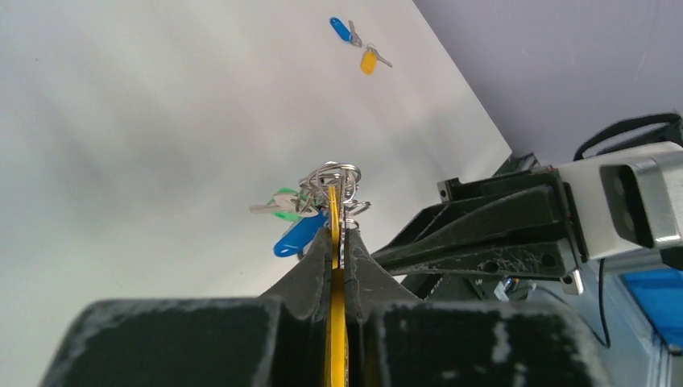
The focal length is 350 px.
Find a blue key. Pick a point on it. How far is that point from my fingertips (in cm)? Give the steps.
Where the fingertips would meet: pixel (339, 237), depth ≈ 14.9 cm
Blue key: pixel (345, 34), depth ≈ 56.9 cm
Ahead = object depth − fingertip depth = 56.9 − 14.9 = 42.0 cm
Right of the fingertips ≈ 0.3 cm
Down from the fingertips ≈ -28.4 cm
Total distance = √(ahead² + right² + down²) = √(42.0² + 0.3² + (-28.4)²) = 50.7 cm
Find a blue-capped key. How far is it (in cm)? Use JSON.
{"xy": [297, 238], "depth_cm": 21.8}
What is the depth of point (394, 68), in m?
0.615
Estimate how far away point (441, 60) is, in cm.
71.4
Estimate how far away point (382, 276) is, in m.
0.093
